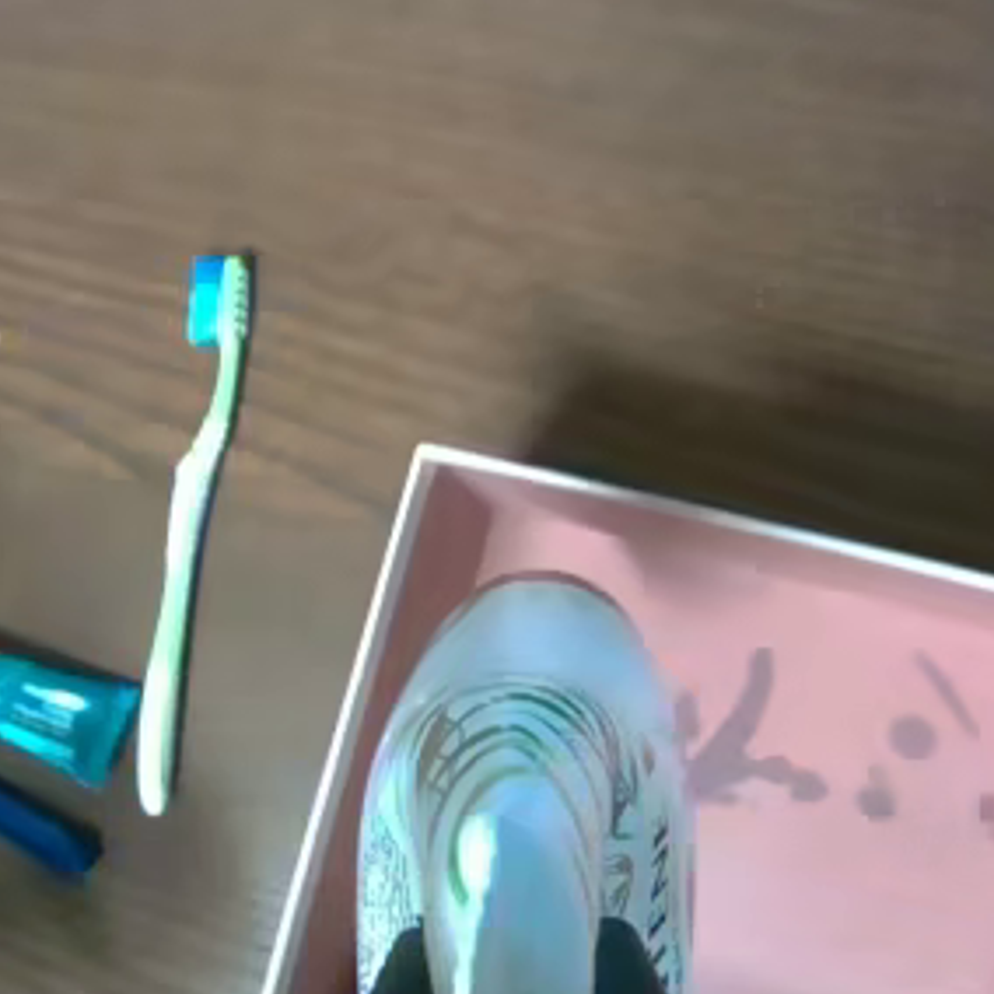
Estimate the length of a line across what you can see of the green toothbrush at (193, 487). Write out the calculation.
Actual size: about 18.6 cm
Endpoints: (147, 813), (227, 255)
Size in pixels = sqrt((227 - 147)^2 + (813 - 255)^2) = 564 px
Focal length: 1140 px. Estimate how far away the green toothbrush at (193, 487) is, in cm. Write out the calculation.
Depth = focal length * actual size / size in pixels = 1140 * 18.6 / 564 = 37.6 cm
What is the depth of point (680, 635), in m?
0.350
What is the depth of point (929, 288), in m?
0.349
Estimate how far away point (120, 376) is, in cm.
39.1
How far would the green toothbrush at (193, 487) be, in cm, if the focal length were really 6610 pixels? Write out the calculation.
Depth = focal length * actual size / size in pixels = 6610 * 18.6 / 564 = 218.0 cm
